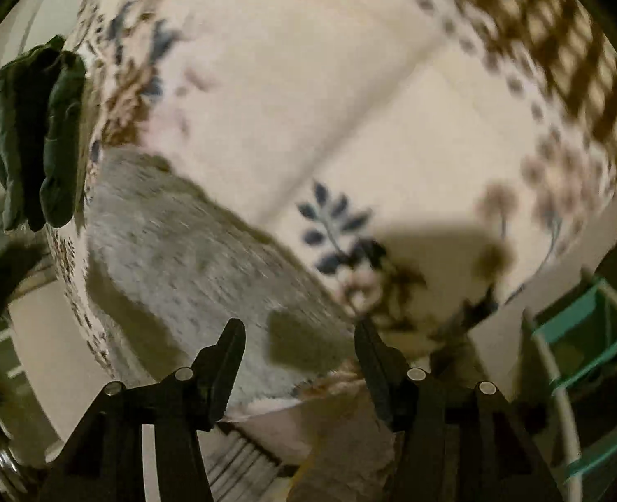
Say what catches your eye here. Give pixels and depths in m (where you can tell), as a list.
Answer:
- grey pants (186, 260)
- dark green garment (38, 145)
- bedspread (383, 104): 0.079 m

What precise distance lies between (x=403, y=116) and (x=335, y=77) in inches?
1.15

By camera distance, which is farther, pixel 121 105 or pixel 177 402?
pixel 121 105

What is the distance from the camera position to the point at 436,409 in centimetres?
5.4

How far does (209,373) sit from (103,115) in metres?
0.259

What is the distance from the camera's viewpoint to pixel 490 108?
2.55 inches

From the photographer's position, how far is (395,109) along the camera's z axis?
8.1 cm

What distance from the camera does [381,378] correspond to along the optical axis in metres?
0.076

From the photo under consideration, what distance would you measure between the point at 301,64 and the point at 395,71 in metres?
0.036

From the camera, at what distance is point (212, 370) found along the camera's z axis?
76mm

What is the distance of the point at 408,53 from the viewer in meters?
0.064

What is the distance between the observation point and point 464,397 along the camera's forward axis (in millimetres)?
61

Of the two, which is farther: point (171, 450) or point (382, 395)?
point (382, 395)

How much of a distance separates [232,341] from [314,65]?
114mm

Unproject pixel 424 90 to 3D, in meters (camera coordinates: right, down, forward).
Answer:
(0.044, -0.060, 0.074)

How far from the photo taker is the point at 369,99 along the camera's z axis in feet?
0.257

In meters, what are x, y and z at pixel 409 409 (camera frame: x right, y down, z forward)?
(0.031, 0.047, 0.061)
